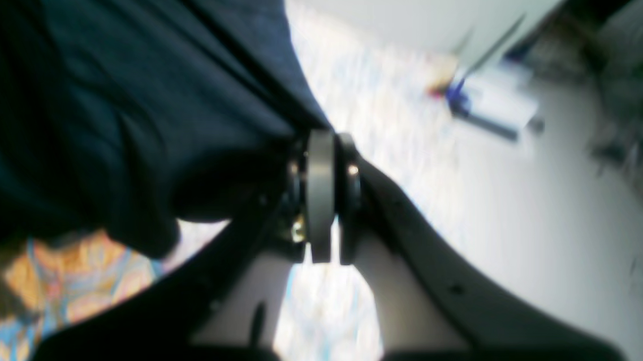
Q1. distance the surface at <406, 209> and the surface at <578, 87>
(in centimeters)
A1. Around 113.7 cm

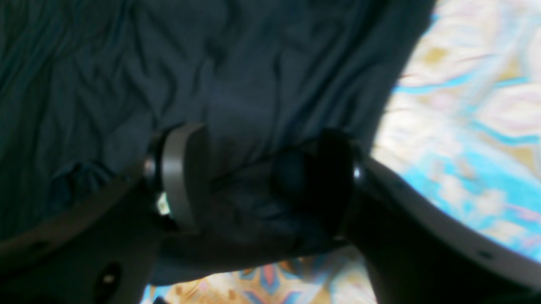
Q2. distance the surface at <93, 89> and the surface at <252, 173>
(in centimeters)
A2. Around 20.5 cm

